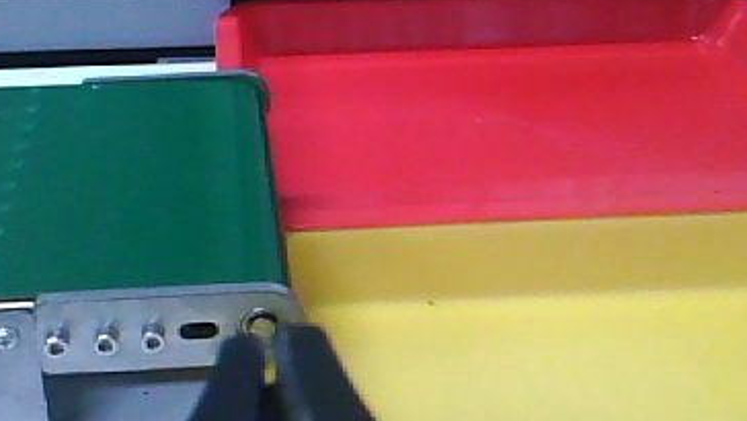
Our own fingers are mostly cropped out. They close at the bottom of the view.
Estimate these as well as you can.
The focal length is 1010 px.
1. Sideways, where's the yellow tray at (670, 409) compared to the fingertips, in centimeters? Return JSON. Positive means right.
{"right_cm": 14}
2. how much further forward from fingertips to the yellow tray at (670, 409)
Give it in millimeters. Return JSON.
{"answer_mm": 199}
